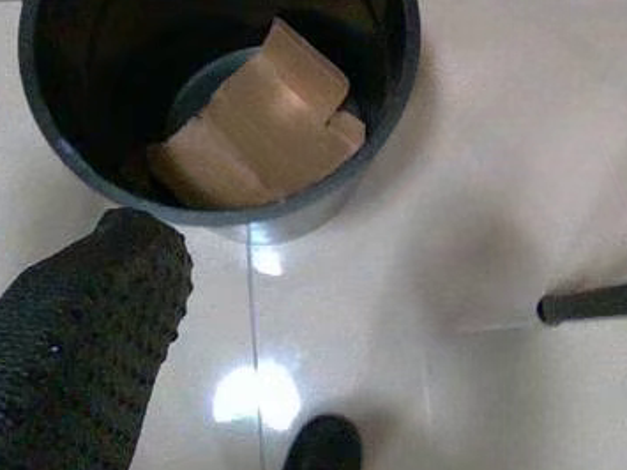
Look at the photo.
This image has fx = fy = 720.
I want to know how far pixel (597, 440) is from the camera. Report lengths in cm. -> 65.6 cm.
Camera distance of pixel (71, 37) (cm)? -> 52.2 cm.
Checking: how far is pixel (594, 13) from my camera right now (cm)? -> 70.9 cm.
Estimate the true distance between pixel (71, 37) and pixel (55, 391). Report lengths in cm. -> 50.2 cm.
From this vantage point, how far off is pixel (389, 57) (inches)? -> 20.6 in.
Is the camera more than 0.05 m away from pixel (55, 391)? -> Yes.
